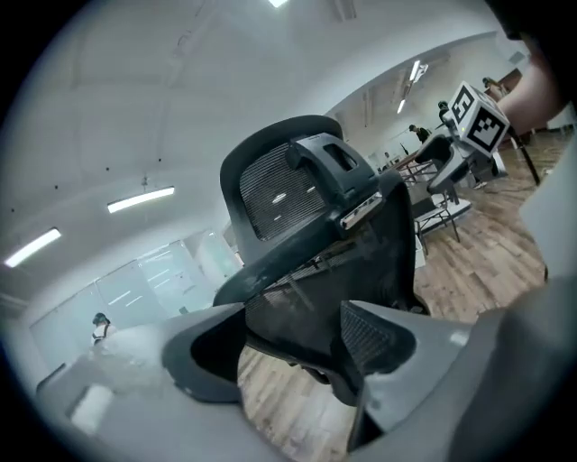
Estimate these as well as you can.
Prompt: Between pixel (193, 291) and the chair at pixel (315, 235), which is at greater depth? Tell me briefly.
Response: Probably pixel (193, 291).

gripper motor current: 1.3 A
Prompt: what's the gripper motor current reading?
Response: the gripper motor current is 1.3 A.

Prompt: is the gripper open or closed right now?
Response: it looks open

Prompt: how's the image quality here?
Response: it's a bit soft and hazy, with strong fisheye distortion and dark corners.

Prompt: How far into the scene is pixel (232, 268), counting from the camera? Tell me briefly.
Response: Roughly 3.60 m.

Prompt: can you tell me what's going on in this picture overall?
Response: it's a tilted fisheye view from a gripper in a big indoor room with white walls and a wood-look floor. a dark office chair fills the middle of the view, and a cube with black and white markers shows up on the right. there are a few people further back.

